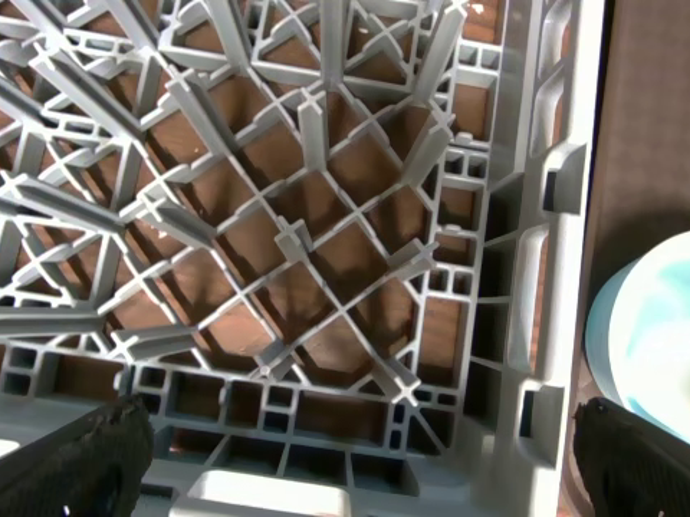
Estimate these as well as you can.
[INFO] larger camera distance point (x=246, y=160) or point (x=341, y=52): point (x=246, y=160)
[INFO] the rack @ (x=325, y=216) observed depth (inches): 10.6
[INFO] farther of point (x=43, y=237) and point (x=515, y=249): point (x=43, y=237)
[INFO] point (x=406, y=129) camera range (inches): 10.9
